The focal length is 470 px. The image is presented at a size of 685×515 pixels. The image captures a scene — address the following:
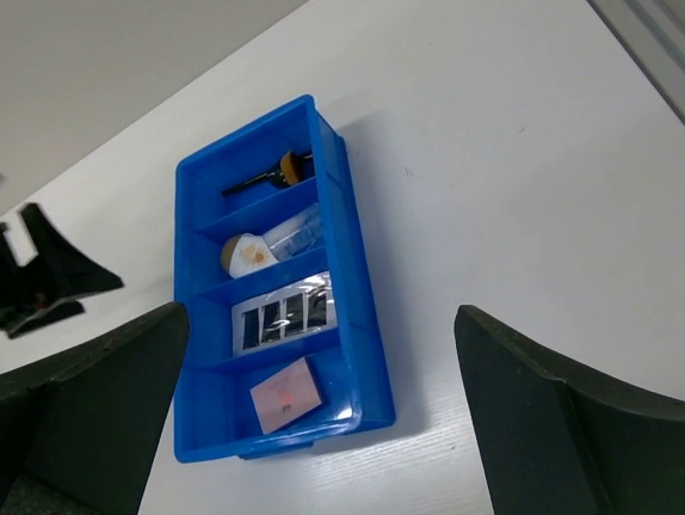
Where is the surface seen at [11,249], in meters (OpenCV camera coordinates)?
(-0.311, -0.008, 0.431)

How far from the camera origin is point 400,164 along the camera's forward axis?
1.697 feet

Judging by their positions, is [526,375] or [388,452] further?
[388,452]

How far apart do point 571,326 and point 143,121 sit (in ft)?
2.399

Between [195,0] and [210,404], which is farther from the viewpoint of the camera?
[195,0]

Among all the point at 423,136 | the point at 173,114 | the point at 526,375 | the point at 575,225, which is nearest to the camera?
the point at 526,375

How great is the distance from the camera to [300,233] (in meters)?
0.500

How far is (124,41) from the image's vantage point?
2.276 ft

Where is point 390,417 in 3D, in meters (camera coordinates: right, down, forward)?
(0.044, 0.144, 0.424)

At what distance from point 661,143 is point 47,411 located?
1.547 feet

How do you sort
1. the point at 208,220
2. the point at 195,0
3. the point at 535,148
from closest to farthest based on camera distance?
1. the point at 535,148
2. the point at 208,220
3. the point at 195,0

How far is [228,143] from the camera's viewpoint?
54.4 centimetres

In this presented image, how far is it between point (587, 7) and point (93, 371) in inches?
21.94

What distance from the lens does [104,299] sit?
686 mm

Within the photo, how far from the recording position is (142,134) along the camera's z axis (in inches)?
30.92

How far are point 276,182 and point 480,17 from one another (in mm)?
303

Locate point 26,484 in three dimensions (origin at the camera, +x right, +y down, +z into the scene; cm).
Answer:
(-5.3, 3.8, 7.7)

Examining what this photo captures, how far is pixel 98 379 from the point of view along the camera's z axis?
98mm

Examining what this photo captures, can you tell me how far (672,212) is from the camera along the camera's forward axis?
1.244 feet

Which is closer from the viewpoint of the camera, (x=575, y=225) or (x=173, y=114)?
(x=575, y=225)

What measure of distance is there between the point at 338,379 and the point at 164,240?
0.350 metres

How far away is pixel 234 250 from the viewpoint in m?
0.549

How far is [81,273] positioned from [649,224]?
0.519 metres
